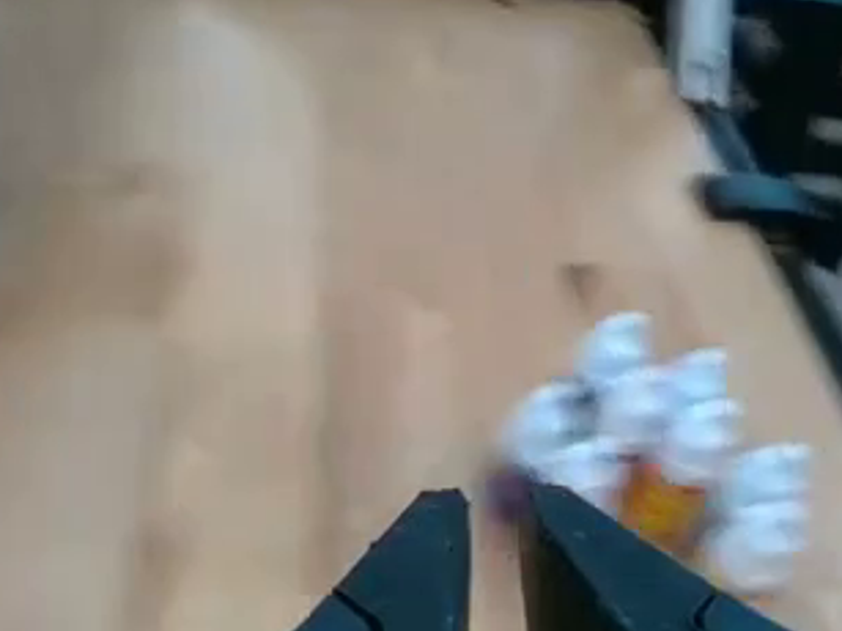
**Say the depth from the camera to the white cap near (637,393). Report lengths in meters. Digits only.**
0.240

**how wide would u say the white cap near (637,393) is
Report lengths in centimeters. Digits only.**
1.9

